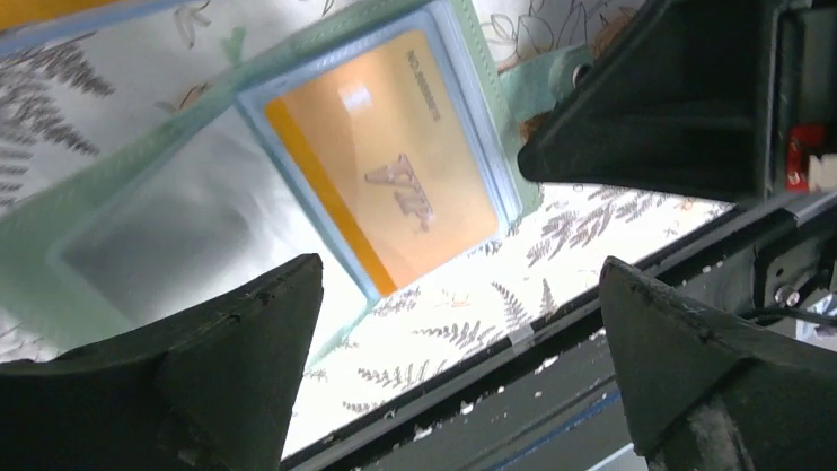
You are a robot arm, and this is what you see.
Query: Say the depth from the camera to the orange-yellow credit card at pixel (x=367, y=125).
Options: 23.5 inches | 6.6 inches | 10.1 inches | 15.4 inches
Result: 6.6 inches
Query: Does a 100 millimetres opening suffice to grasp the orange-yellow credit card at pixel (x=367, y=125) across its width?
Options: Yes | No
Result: Yes
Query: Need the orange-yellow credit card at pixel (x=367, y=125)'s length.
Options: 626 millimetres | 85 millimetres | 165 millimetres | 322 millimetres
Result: 85 millimetres
